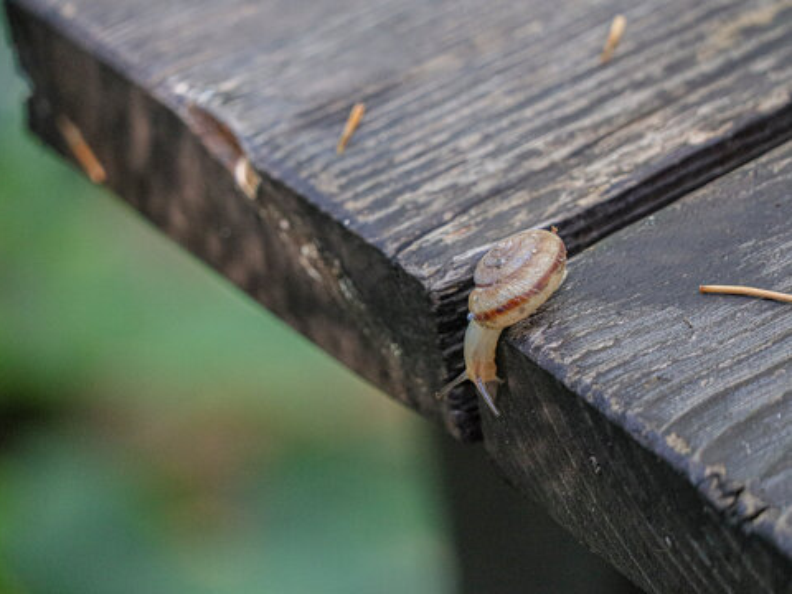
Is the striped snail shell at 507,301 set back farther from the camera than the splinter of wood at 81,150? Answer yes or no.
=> no
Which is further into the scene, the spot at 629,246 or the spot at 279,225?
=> the spot at 279,225
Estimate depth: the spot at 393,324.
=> 0.294 m
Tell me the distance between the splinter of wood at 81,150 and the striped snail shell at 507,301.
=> 0.152 m
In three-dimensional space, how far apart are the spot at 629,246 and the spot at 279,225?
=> 0.070 m
